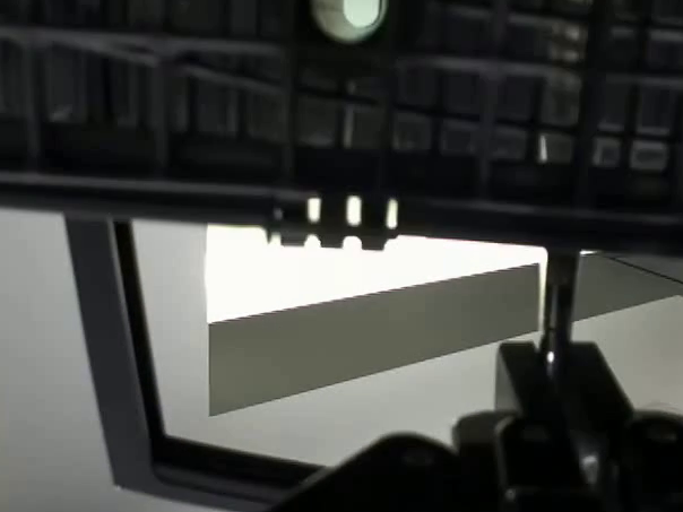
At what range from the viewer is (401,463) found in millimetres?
115

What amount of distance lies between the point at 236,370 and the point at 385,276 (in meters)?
1.145

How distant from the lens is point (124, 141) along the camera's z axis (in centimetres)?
12.6

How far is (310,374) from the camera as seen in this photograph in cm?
263.6

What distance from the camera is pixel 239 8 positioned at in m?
0.120

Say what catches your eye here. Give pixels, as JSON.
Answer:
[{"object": "thin handle", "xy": [561, 285]}]

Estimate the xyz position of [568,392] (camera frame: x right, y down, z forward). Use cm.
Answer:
(4.2, 2.5, 15.1)

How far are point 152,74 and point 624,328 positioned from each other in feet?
11.950

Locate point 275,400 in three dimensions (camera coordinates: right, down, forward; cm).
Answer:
(-19.4, 43.1, 245.8)

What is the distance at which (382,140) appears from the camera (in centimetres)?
12.5

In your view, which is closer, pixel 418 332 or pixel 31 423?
pixel 31 423

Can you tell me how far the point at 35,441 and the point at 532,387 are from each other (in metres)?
2.088

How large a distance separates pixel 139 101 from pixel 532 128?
5.8 centimetres

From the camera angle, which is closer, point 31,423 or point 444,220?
point 444,220

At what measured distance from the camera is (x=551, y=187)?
0.412 ft

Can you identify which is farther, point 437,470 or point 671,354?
point 671,354

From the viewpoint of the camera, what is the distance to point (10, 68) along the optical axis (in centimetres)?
12.4

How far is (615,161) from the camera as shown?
124mm
